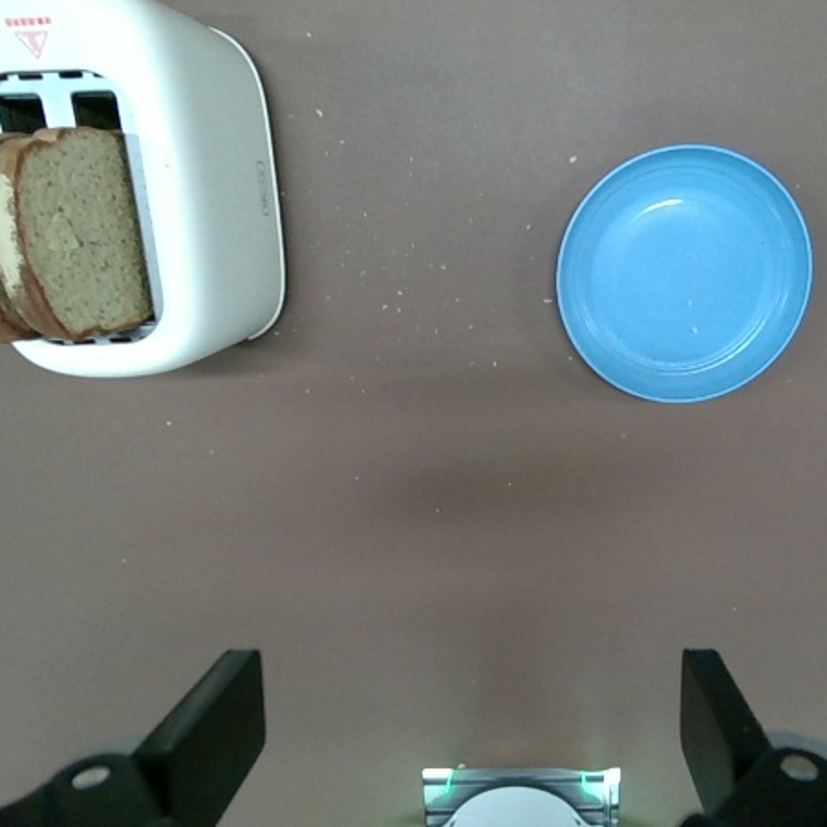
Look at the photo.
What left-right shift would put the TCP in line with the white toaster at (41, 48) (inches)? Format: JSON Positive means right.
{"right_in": -9.7}
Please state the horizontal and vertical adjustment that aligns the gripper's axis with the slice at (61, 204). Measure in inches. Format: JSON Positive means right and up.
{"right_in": -8.8, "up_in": 5.6}
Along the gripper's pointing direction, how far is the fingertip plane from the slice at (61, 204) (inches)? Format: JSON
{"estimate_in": 8.1}
